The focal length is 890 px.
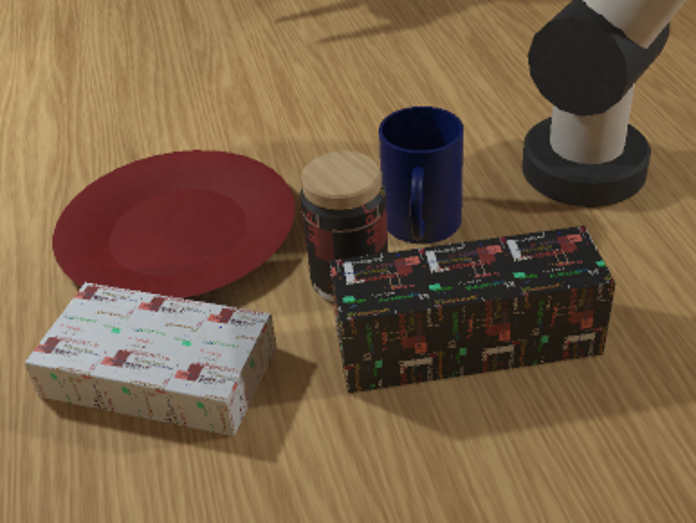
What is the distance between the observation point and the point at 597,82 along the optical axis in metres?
0.762

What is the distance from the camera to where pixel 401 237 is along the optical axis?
2.712 ft

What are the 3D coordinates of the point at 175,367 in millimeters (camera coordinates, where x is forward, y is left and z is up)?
(674, 129, -79)

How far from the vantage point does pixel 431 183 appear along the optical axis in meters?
0.778

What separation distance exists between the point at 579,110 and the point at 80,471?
0.511 m

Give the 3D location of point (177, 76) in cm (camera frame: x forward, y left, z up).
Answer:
(108.7, 20.7, 22.5)

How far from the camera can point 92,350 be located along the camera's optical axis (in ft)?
2.272

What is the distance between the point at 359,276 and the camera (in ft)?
2.224

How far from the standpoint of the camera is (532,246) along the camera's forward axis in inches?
27.21

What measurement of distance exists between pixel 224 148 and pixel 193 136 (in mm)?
46

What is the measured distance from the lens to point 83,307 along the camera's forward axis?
0.730 meters

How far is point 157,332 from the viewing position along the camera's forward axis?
0.702 metres

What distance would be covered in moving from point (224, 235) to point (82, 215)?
0.142 metres
